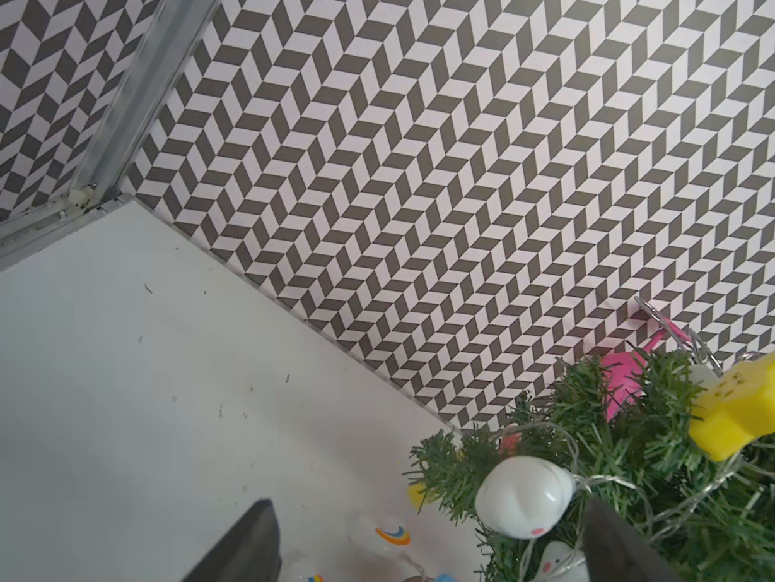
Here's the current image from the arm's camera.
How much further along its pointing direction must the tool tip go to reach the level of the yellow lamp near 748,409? 71 millimeters
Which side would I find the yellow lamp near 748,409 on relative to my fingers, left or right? right
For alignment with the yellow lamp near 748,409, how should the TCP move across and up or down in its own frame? 152 millimeters to the right, 48 millimeters down
